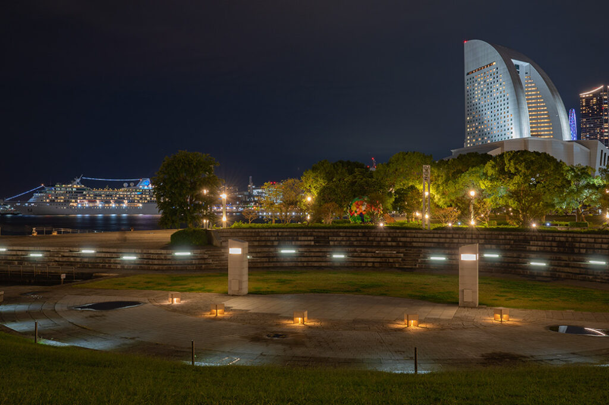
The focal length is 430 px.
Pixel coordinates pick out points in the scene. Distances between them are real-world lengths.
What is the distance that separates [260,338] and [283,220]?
1559 inches

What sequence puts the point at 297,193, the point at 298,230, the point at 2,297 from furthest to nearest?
the point at 297,193 > the point at 298,230 > the point at 2,297

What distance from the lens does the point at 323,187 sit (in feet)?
200

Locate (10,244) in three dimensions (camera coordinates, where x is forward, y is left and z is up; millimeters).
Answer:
(33750, 22932, -3269)

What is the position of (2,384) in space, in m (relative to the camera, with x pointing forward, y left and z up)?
(6.92, 4.83, -2.92)

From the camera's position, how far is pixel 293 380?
319 inches

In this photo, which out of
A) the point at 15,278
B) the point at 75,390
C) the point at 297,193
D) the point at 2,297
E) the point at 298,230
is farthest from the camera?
the point at 297,193

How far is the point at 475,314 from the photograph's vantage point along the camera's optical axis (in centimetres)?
1642

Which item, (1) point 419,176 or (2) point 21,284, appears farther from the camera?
(1) point 419,176

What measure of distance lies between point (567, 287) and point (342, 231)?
16.1 metres

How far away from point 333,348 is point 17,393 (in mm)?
7633

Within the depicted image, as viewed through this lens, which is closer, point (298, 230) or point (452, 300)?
point (452, 300)

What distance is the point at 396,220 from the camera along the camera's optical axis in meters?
69.1

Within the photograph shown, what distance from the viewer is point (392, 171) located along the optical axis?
6372 centimetres

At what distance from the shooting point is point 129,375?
8.01 meters

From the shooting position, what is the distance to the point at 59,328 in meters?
14.2

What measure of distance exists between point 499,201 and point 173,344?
148ft

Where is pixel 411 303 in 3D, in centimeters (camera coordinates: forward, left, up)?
(1841, -457, -429)

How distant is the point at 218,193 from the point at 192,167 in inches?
160

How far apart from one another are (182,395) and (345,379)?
298cm

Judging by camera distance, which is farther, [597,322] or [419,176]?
[419,176]

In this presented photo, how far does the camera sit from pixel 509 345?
12.3 metres

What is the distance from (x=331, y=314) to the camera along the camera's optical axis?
1628 cm
